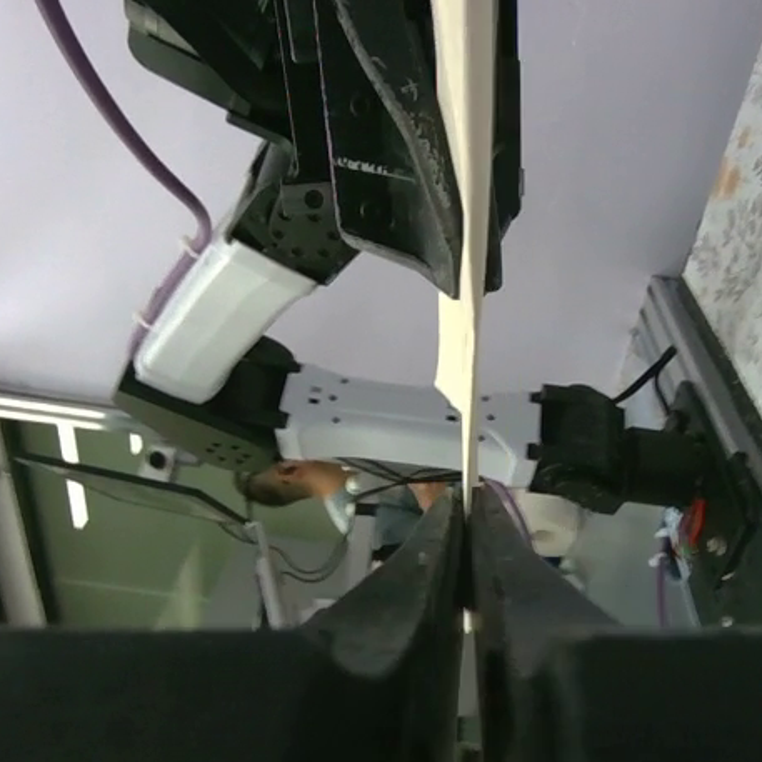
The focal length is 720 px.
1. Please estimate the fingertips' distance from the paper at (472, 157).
The paper at (472, 157) is 72 mm away.
